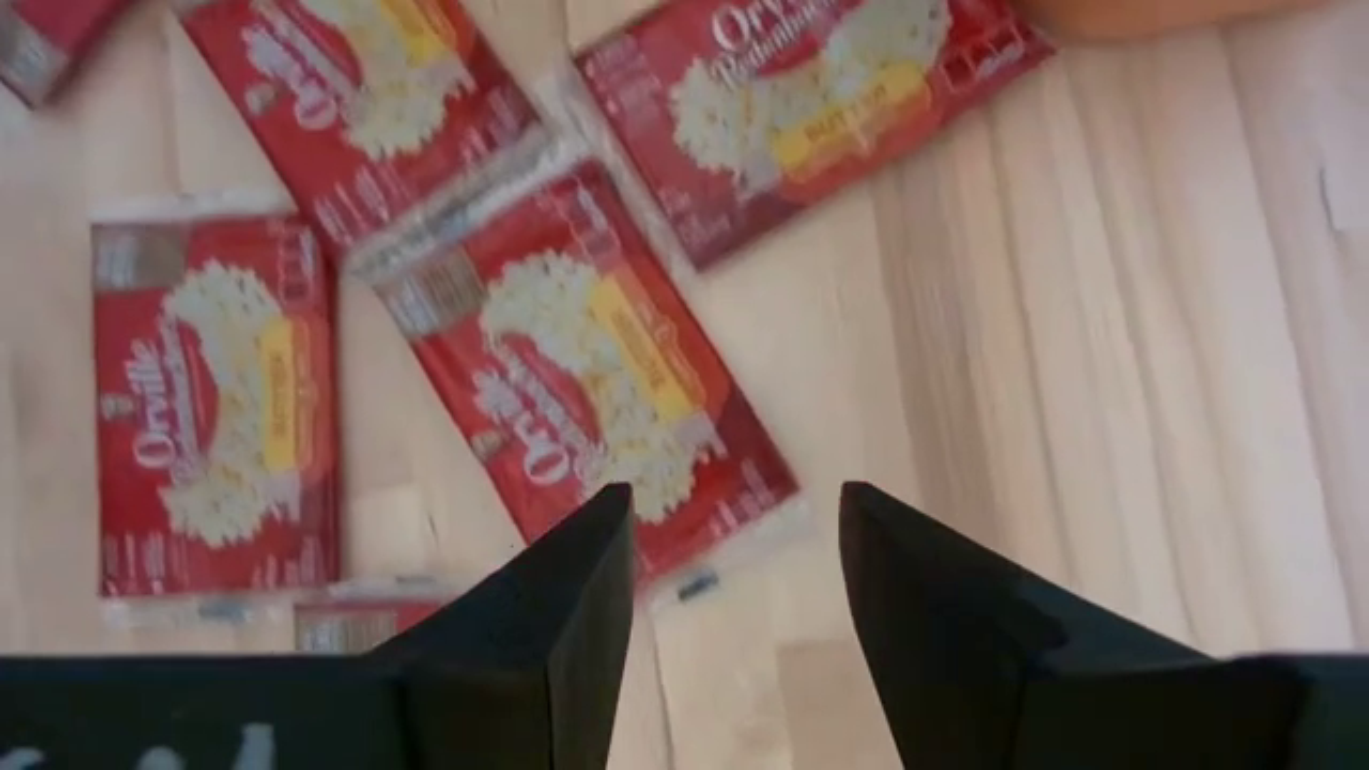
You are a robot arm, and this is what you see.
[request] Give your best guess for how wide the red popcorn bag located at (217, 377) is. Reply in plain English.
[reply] Edge to edge, the red popcorn bag located at (217, 377) spans 10.1 cm.
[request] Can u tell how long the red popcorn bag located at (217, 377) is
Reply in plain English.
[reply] Based on the photo, the length of the red popcorn bag located at (217, 377) is estimated at 17.7 cm.
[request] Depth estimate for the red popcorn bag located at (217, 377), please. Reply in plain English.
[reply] By my estimate, the red popcorn bag located at (217, 377) is 28.5 cm from the camera.
